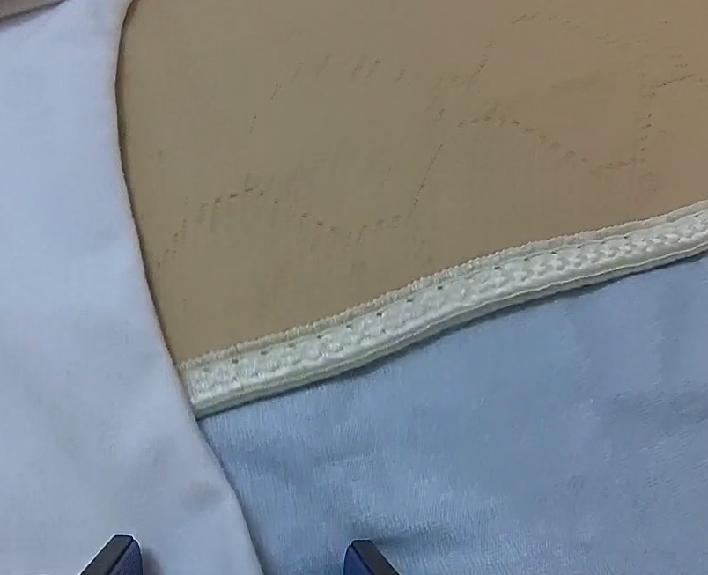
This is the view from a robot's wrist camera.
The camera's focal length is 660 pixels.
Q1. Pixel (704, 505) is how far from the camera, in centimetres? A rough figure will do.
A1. 13 cm

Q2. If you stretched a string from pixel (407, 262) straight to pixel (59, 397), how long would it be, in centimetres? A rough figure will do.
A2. 10 cm

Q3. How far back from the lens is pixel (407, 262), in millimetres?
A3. 171 mm

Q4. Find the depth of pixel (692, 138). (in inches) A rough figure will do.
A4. 7 in

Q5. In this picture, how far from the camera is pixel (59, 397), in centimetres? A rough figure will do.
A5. 16 cm

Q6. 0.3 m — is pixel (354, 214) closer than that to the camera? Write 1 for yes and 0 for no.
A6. 1

